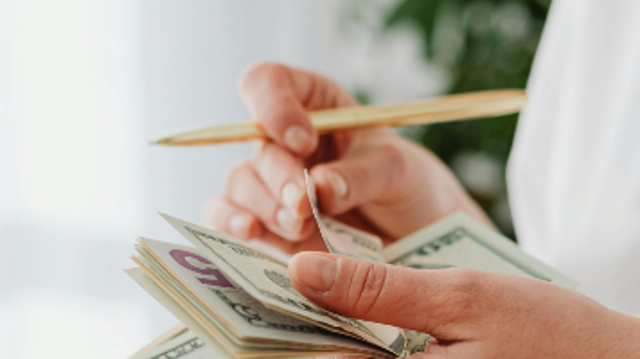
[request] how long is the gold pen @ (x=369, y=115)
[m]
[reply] 0.159 meters
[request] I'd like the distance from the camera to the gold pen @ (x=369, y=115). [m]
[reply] 0.465 meters
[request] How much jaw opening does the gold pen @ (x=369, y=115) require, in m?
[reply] 0.009 meters
